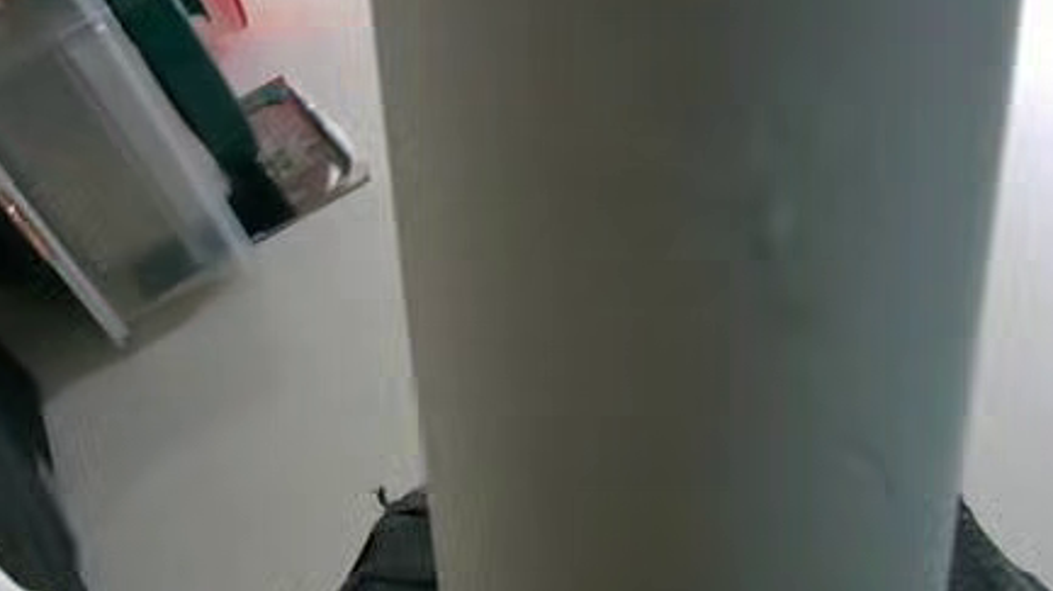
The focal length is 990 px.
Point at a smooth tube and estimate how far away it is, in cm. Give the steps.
Pixel: (694, 351)
Endpoints: (417, 376), (971, 376)
Size in the image = 971 - 417 = 554 px
Physical size ≈ 3.2 cm
Distance from the camera = focal length × physical size / size in the image = 990 × 3.2 / 554 = 5.7 cm
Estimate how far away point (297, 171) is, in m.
0.947
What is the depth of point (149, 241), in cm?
83.6
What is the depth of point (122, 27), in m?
0.758
